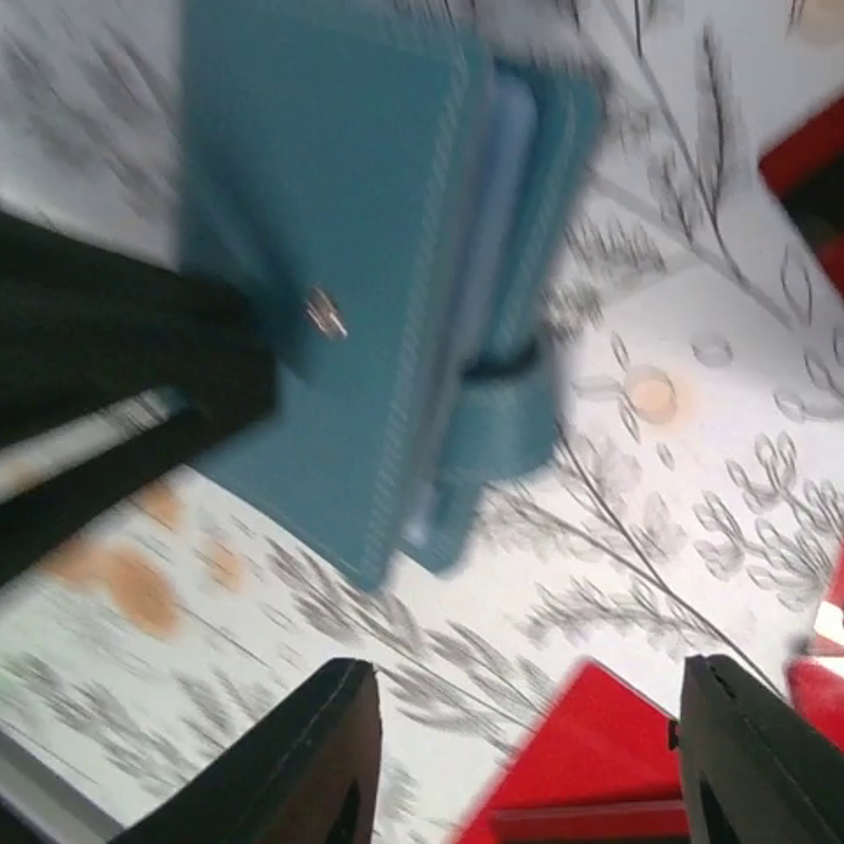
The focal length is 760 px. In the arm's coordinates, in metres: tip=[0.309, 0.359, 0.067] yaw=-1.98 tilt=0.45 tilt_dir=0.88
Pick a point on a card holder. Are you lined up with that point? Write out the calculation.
Card holder: at (336, 88)
Spot straight below the gripper: (667, 522)
Offset right in the image ≈ -0.045 m
Offset up in the image ≈ 0.076 m
Image right, in the arm's axes = (cos(yaw), sin(yaw)) = (cos(-1.98), sin(-1.98)) = (-0.398, -0.917)
Image up, in the arm's axes = (-sin(yaw), cos(yaw)) = (0.917, -0.398)
Move = offset right * image right + offset up * image up = -0.045 * (-0.398, -0.917) + 0.076 * (0.917, -0.398) = (0.088, 0.011) m
Target = tip + move = (0.309, 0.359) + (0.088, 0.011) = (0.397, 0.370) m
Length of the move = sqrt(0.088^2 + 0.011^2) = 0.089 m
Lined up (within 0.02 m)? 0.089 >= 0.02, so no
